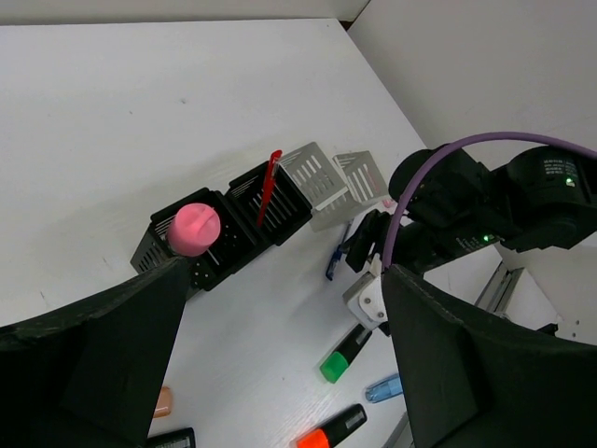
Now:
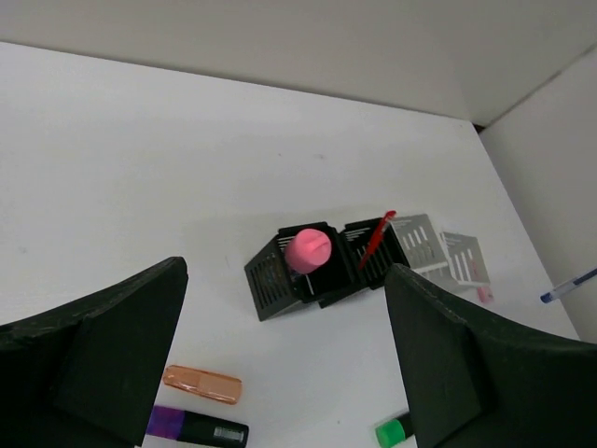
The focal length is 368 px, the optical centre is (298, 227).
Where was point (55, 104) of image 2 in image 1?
out of view
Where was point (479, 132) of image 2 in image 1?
[347, 28]
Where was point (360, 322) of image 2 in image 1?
[277, 272]
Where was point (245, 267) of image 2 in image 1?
[131, 262]
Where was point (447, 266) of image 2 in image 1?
[348, 190]
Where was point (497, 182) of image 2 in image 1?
[376, 80]
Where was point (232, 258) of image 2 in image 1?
[112, 255]
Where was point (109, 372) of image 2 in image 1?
on the gripper
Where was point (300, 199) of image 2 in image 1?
[173, 159]
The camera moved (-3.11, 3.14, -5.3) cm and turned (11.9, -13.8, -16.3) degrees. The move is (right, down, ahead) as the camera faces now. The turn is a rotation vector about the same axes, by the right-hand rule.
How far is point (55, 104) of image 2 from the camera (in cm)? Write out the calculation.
Same point in image 1: out of view, so can't triangulate
Depth ≈ 45.1 cm
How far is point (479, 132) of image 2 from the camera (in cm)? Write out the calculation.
Same point in image 1: (347, 28)
Lens distortion: small
Corrected for the turn = (347, 28) rotated by (-11.9, 13.8, 16.3) degrees = (478, 140)
Disparity in y = 140 - 132 = 8 px, too small to triangulate
Depth ≈ 99.5 cm
